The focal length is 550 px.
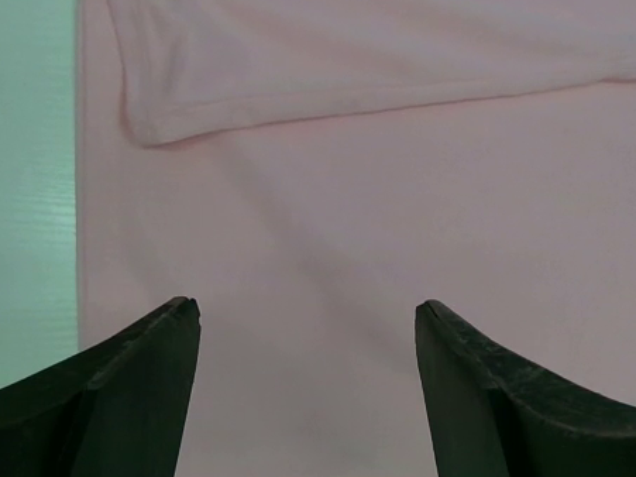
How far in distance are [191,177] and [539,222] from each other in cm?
19.5

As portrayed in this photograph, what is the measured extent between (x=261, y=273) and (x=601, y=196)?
20.4 centimetres

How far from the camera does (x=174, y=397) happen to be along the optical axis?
0.126m

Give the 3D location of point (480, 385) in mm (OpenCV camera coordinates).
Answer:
(26, 23, 86)

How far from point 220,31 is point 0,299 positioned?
173mm

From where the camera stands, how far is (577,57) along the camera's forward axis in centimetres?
32.0

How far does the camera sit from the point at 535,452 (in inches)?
2.53

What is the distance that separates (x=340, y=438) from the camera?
29.2 centimetres

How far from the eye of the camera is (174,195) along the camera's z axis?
11.13 inches

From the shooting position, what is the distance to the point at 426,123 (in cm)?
30.6

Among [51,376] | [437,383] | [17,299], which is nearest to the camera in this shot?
[51,376]

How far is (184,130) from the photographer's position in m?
0.283

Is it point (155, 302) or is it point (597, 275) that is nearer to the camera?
point (155, 302)

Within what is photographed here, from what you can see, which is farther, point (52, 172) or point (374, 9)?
point (374, 9)

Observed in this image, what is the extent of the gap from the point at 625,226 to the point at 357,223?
0.164 m

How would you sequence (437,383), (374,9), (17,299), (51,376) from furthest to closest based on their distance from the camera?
1. (374,9)
2. (17,299)
3. (437,383)
4. (51,376)

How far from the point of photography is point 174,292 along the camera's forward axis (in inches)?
11.04

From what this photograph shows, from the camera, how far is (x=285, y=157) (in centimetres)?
29.3

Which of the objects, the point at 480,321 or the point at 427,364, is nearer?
the point at 427,364

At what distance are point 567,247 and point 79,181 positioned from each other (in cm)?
26.8

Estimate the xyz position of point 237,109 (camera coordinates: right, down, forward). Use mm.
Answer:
(-42, -67, 288)

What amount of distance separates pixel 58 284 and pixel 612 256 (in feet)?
1.004

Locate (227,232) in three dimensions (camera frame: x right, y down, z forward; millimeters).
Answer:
(-46, -3, 286)
